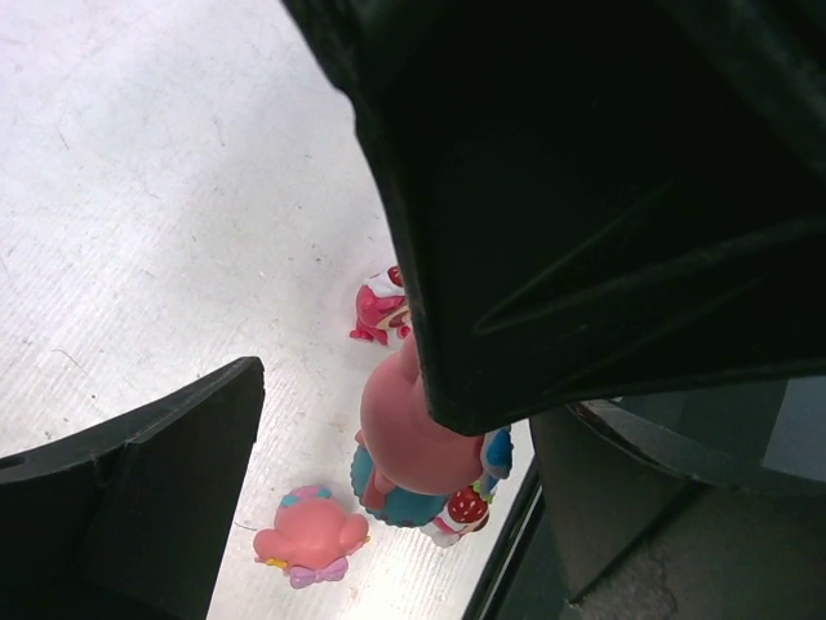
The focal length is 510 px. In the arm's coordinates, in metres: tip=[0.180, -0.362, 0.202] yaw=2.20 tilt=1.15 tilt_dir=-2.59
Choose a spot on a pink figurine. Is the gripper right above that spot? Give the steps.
Pink figurine: at (311, 541)
Going straight down, the gripper lands at: (393, 374)
Gap right in the picture ≈ -0.023 m
Gap up in the picture ≈ -0.067 m
Picture right, in the arm's axes = (cos(yaw), sin(yaw)) = (cos(2.20), sin(2.20)) = (-0.589, 0.808)
Picture up, in the arm's axes = (-sin(yaw), cos(yaw)) = (-0.808, -0.589)
Move = gap right × picture right + gap up × picture up = -0.023 × (-0.589, 0.808) + (-0.067) × (-0.808, -0.589) = (0.068, 0.021) m
New position = tip + move = (0.180, -0.362) + (0.068, 0.021) = (0.248, -0.341) m
Distance to move = √(0.068² + 0.021²) = 0.071 m
Lined up (within 0.02 m)? 0.071 ≥ 0.02, so no
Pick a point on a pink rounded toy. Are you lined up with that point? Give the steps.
Pink rounded toy: at (420, 457)
Going straight down, the gripper lands at: (393, 374)
Gap right in the picture ≈ 0.006 m
Gap up in the picture ≈ -0.024 m
Picture right, in the arm's axes = (cos(yaw), sin(yaw)) = (cos(2.20), sin(2.20)) = (-0.589, 0.808)
Picture up, in the arm's axes = (-sin(yaw), cos(yaw)) = (-0.808, -0.589)
Move = gap right × picture right + gap up × picture up = 0.006 × (-0.589, 0.808) + (-0.024) × (-0.808, -0.589) = (0.016, 0.019) m
New position = tip + move = (0.180, -0.362) + (0.016, 0.019) = (0.196, -0.343) m
Distance to move = √(0.016² + 0.019²) = 0.025 m
Lined up (within 0.02 m)? 0.025 ≥ 0.02, so no
